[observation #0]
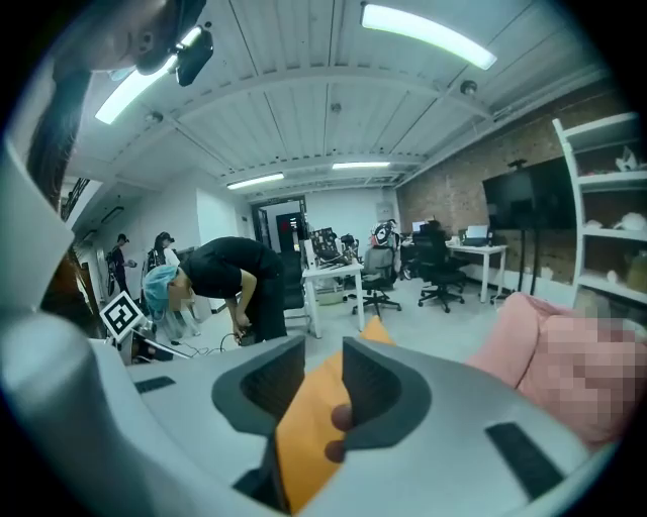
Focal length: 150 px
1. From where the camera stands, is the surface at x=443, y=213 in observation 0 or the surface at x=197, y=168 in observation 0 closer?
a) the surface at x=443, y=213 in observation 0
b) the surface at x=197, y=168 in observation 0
b)
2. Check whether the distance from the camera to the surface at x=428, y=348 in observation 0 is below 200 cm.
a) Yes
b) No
a)
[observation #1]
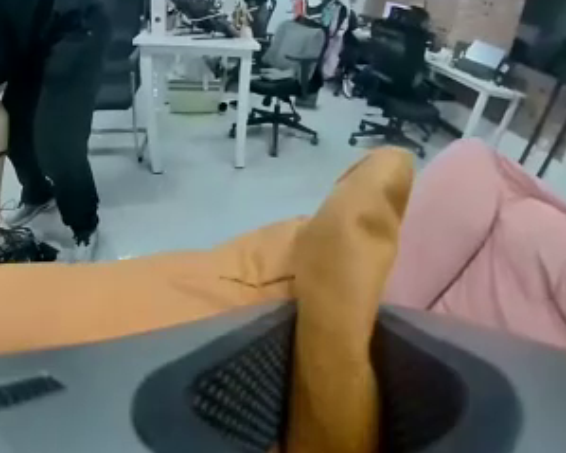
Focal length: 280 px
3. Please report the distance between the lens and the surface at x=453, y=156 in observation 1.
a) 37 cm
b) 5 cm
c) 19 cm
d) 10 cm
a)
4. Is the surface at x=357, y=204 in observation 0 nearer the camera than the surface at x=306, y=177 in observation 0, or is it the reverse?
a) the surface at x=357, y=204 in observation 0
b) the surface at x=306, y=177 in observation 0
b)
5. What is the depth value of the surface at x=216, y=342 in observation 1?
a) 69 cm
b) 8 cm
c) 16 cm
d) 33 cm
b)
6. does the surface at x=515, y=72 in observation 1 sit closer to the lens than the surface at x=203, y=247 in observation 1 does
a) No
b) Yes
a)
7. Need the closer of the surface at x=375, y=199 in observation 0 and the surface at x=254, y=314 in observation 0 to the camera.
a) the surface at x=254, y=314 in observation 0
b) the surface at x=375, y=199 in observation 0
a)
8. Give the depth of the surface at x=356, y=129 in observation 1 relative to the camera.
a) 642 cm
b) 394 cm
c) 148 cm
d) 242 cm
d)
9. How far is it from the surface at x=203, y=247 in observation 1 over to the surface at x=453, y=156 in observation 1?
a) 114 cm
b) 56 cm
a)
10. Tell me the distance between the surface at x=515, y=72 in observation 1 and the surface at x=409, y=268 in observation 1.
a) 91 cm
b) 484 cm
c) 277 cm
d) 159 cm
c)
